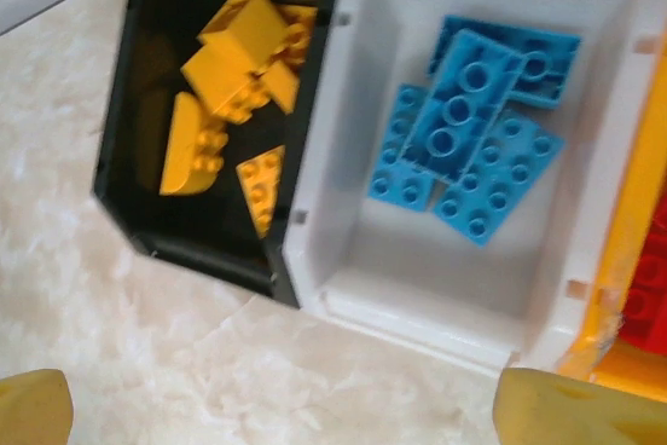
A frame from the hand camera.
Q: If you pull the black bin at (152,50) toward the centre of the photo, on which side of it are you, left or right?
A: right
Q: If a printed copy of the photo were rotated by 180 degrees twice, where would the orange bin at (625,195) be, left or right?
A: right
